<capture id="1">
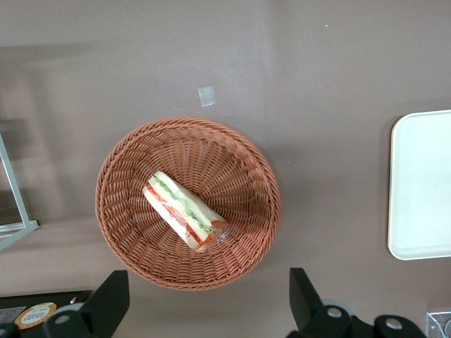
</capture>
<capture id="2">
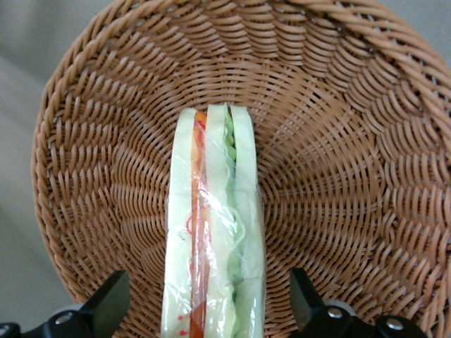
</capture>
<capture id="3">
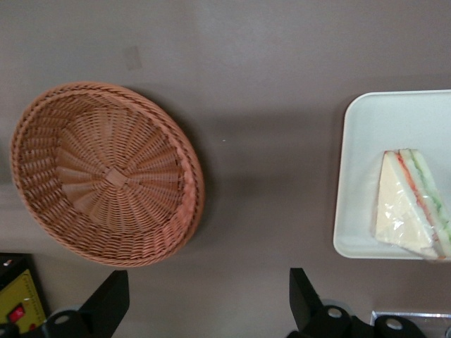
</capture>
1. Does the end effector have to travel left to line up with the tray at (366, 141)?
No
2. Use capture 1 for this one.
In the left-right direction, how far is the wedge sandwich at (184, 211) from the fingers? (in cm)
4.8 centimetres left
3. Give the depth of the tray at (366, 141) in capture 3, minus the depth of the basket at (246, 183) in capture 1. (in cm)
-7.5 centimetres
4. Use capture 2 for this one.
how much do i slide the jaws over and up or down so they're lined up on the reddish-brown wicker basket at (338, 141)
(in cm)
8.9 centimetres right and 6.9 centimetres up
